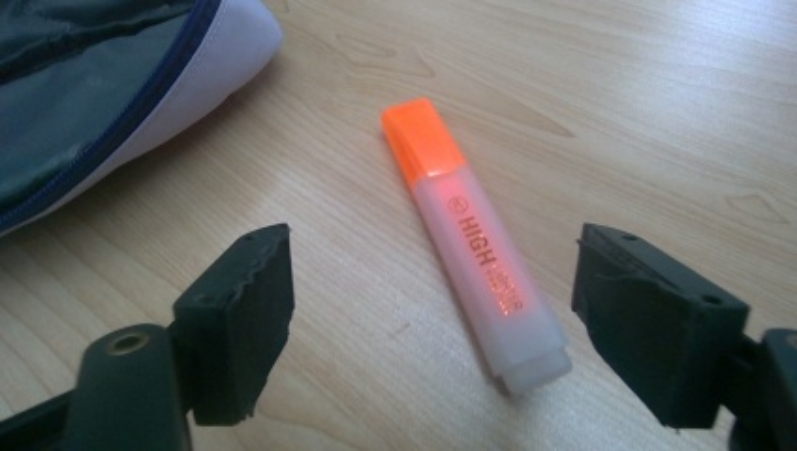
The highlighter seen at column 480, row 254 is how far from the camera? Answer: 13.8 centimetres
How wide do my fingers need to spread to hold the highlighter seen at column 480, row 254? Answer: 2.4 centimetres
